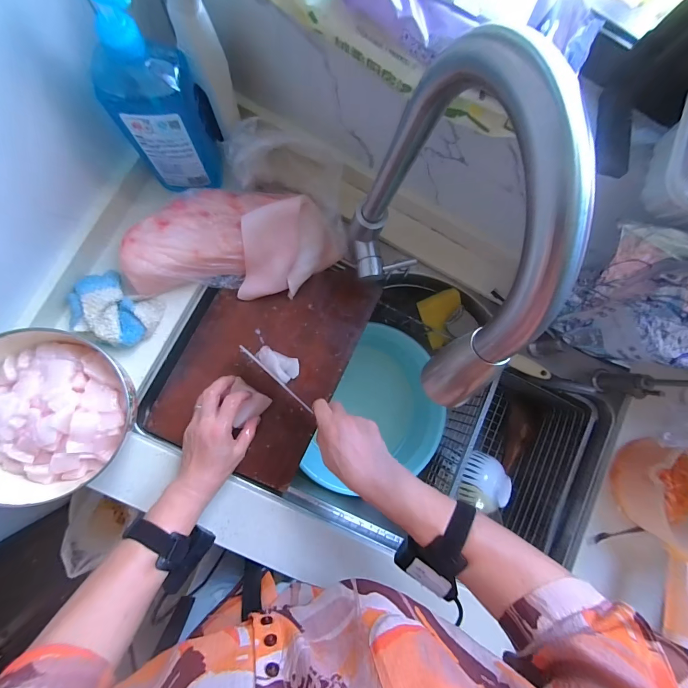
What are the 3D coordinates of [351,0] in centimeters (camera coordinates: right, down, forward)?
(0.7, -28.3, 26.5)

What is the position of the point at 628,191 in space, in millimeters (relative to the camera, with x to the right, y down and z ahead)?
(295, -158, 334)

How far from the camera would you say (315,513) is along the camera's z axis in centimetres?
52.6

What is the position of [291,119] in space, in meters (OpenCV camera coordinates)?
(-0.075, -0.323, 0.463)

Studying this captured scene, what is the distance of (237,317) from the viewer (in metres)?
0.519

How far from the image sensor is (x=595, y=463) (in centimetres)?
58.5

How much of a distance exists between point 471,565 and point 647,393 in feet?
1.563

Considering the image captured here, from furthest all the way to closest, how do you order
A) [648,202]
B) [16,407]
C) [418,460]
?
1. [418,460]
2. [16,407]
3. [648,202]

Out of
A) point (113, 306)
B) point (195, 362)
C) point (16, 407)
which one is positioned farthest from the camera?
point (195, 362)

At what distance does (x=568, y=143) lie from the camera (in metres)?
0.144

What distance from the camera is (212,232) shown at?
0.448 meters

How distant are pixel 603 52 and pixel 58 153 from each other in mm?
602

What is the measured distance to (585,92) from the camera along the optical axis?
13.48 inches

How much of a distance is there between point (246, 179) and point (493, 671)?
1.942 feet

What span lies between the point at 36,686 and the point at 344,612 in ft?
0.787

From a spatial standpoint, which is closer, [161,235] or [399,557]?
[399,557]

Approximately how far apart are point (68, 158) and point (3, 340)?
0.764 feet

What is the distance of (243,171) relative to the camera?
0.446 meters

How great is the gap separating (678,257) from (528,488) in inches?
20.86

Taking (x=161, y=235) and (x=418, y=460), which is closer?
(x=161, y=235)

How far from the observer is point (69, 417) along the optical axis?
1.280ft

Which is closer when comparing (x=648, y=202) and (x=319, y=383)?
(x=648, y=202)

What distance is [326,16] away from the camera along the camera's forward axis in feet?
0.903
